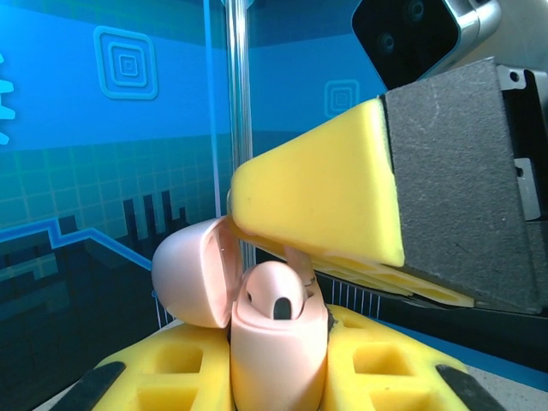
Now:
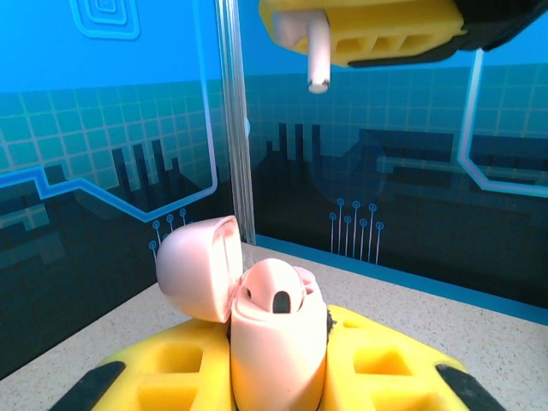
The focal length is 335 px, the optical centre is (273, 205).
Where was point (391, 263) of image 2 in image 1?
[393, 318]
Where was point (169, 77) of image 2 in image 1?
[181, 132]
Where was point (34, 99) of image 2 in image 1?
[56, 155]
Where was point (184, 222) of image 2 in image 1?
hidden
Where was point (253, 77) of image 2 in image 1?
[261, 132]
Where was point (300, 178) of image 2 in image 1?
hidden
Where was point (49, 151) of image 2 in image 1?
[64, 202]
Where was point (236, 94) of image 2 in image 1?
[244, 147]
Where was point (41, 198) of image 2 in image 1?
[52, 247]
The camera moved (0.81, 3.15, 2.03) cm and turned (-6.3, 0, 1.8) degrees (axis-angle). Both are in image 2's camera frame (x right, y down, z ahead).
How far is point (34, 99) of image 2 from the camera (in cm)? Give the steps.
Same point in image 1: (56, 155)
Lens distortion: small
Without the rotation = (56, 155) rotated by (6.3, 0, -1.8) degrees = (49, 124)
Shift in y = 124 - 99 = 25 px
Pixels from centre = 124 - 205 = -81 px
Depth = (focal length * move down - pixels from centre * move ahead) / shift = (335 * 3.15 - (-81) * 2.03) / 25 = (1055.25 - (-164.43)) / 25 = 1219.68 / 25 = 48.8 cm
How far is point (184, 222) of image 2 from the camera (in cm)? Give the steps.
Same point in image 1: hidden, so can't triangulate
Depth by eye: about 76.2 cm
